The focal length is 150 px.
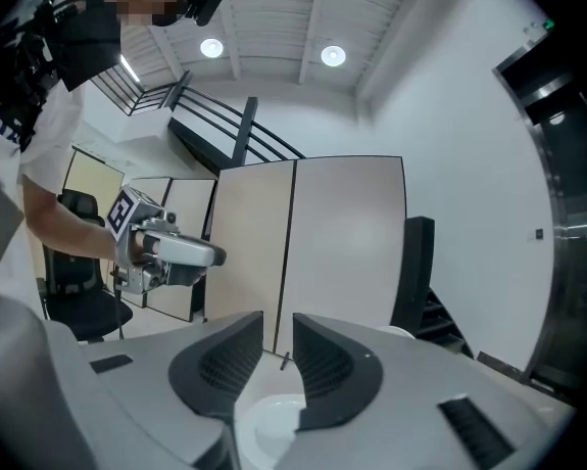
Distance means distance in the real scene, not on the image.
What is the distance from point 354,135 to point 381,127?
27.15 inches

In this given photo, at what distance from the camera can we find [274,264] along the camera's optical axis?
1289 mm

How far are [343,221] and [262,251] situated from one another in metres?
0.722

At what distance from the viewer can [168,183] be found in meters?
1.672

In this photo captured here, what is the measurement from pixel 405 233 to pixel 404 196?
27.9 centimetres

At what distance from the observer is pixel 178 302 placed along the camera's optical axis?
143.5 centimetres

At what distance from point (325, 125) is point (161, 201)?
3981 millimetres

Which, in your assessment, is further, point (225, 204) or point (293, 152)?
point (293, 152)

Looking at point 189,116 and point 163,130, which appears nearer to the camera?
point 163,130

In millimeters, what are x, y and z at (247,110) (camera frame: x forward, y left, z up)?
(1867, 637, 1858)

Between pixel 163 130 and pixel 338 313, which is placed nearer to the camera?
pixel 338 313

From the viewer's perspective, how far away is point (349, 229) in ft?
3.723

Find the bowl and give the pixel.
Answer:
(270,429)

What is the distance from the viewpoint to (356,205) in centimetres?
113.5

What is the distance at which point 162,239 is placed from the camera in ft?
0.471

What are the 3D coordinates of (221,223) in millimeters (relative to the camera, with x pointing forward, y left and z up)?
(1507, 760, 127)

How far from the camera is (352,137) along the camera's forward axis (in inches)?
136.12

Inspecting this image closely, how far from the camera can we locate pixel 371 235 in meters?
1.084
